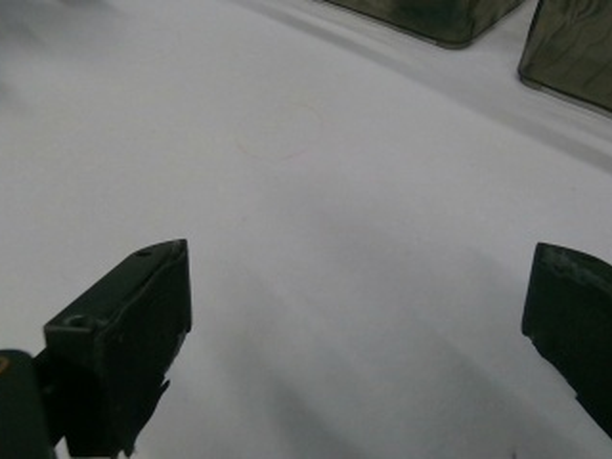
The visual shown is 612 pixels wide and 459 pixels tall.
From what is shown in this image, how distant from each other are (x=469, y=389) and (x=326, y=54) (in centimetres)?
17.9

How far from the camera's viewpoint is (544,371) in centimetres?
11.0

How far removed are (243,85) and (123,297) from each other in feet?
0.55

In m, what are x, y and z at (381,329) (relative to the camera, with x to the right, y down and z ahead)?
(0.022, 0.030, 0.123)

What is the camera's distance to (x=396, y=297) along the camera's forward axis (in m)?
0.13

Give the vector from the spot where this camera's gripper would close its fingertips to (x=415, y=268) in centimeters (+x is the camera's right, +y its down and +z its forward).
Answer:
(2.4, 0.6, 2.2)

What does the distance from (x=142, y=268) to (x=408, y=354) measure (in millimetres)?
77

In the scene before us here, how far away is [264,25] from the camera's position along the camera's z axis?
24.8cm

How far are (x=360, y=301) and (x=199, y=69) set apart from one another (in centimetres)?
16.4

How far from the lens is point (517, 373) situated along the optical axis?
11.1cm

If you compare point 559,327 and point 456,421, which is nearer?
point 559,327

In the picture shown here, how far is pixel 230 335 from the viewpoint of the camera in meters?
0.13

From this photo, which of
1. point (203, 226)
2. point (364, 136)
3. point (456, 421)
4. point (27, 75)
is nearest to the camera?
point (456, 421)

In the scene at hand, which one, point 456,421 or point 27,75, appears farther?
point 27,75

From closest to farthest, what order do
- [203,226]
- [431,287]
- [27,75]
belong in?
[431,287] < [203,226] < [27,75]

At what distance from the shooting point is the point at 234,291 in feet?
0.45

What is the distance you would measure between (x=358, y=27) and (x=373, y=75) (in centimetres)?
4.9

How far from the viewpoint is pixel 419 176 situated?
159 millimetres

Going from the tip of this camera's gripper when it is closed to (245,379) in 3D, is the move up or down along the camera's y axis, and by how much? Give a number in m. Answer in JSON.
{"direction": "down", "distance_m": 0.036}

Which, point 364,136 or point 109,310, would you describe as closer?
point 109,310

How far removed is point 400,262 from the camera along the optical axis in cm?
13.6

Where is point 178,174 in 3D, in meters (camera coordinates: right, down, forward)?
(-0.053, -0.023, 0.176)

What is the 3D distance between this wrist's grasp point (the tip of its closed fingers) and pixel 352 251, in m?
0.03

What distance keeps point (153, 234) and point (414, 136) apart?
0.11 meters

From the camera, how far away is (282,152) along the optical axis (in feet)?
0.58

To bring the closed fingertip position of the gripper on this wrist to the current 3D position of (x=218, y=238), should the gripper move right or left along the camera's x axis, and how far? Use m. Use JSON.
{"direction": "left", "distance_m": 0.043}

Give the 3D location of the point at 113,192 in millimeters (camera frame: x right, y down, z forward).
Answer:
(-80, -16, 175)
